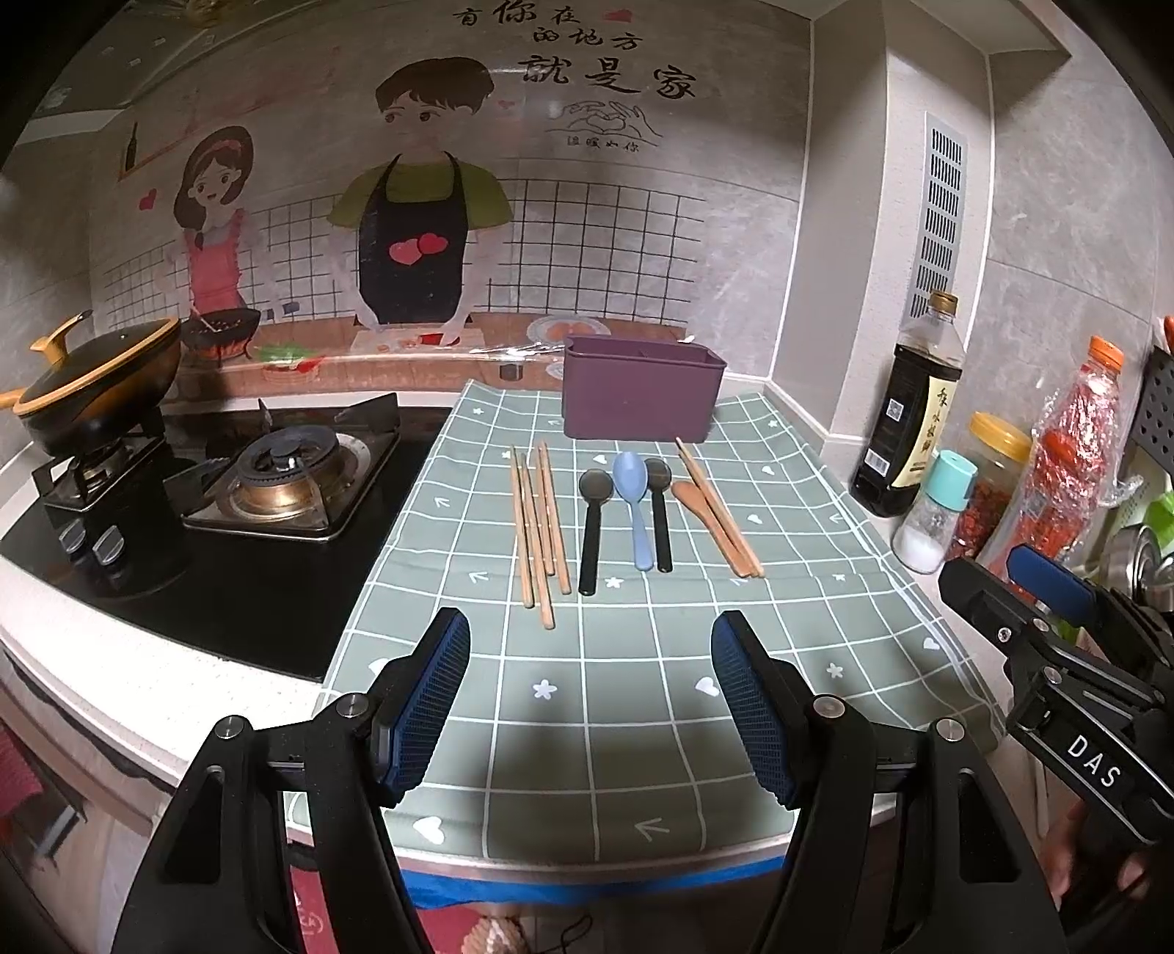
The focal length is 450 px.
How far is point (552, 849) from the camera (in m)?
0.16
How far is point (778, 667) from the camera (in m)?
0.09
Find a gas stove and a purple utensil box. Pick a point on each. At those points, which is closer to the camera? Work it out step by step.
Gas stove: pixel (234, 534), depth ~ 31.7 cm
Purple utensil box: pixel (625, 389), depth ~ 50.3 cm
Comparison: 31.7 < 50.3
Answer: gas stove
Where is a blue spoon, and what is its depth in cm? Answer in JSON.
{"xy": [629, 472], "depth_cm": 44.0}
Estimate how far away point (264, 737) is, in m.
0.06
